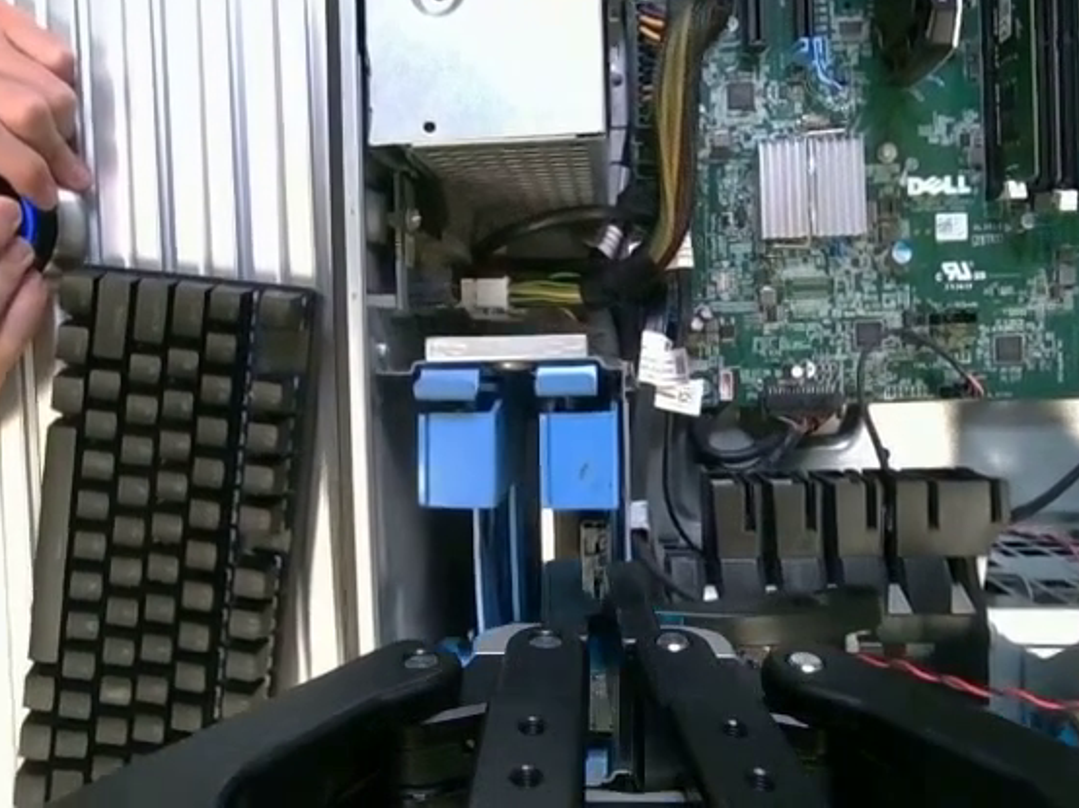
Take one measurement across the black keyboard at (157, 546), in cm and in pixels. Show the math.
Physical size: about 12.0 cm
Endpoints: (39, 536), (289, 558)
Size in the image = sqrt((289 - 39)^2 + (558 - 536)^2) = 251 px
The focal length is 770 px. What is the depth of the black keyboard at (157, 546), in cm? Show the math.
Distance = focal length * physical size / size in the image = 770 * 12.0 / 251 = 36.8 cm
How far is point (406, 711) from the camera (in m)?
0.094
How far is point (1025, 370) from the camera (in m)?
0.328
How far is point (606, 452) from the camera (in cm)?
20.9
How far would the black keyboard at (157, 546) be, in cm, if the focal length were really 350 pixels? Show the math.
Distance = focal length * physical size / size in the image = 350 * 12.0 / 251 = 16.7 cm
